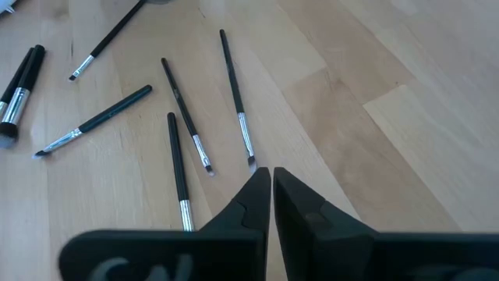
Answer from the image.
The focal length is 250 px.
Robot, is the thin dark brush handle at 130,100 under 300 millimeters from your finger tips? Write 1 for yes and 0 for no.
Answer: 1
